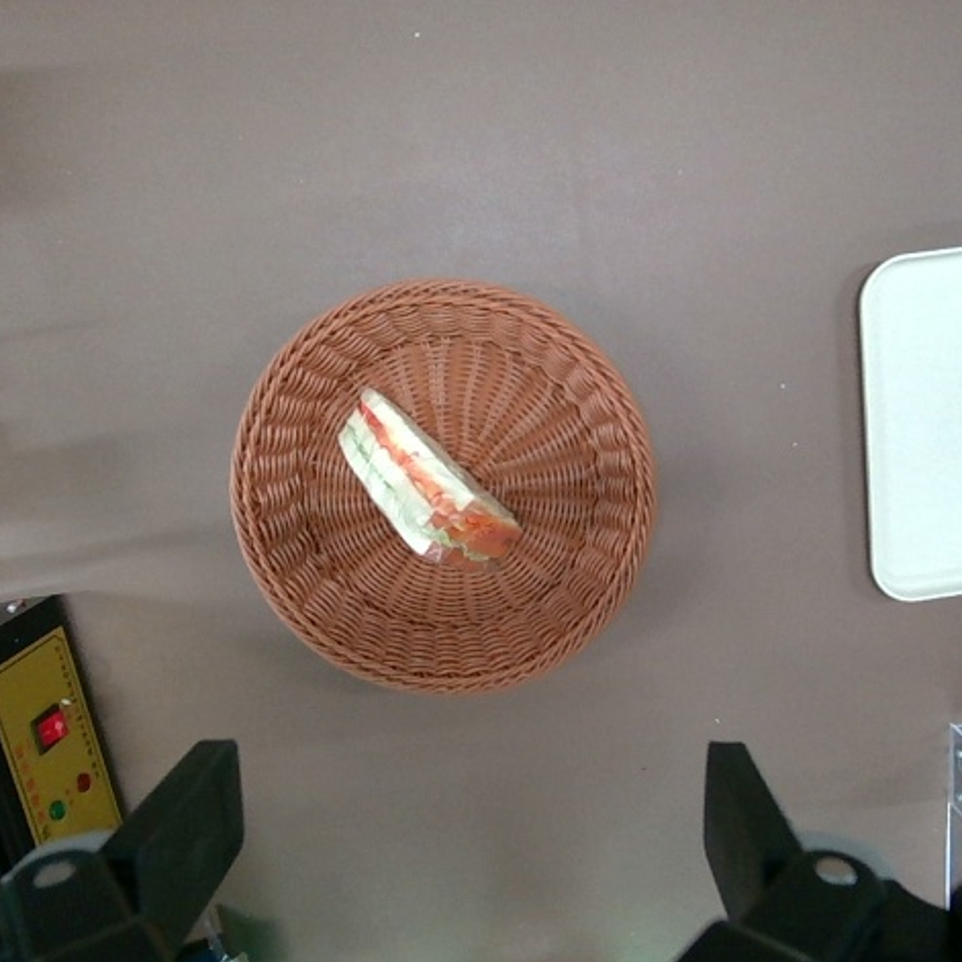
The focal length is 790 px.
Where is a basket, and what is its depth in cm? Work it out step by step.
Location: (299, 540)
Endpoints: (231, 487), (654, 487)
Apparent size = 654 - 231 = 423 px
Physical size ≈ 29.0 cm
Distance from the camera = focal length × physical size / apparent size = 790 × 29.0 / 423 = 54.2 cm
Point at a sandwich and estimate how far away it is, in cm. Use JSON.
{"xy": [425, 485], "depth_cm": 49.2}
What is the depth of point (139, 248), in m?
0.559
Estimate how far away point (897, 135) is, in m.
0.558
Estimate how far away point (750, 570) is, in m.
0.624
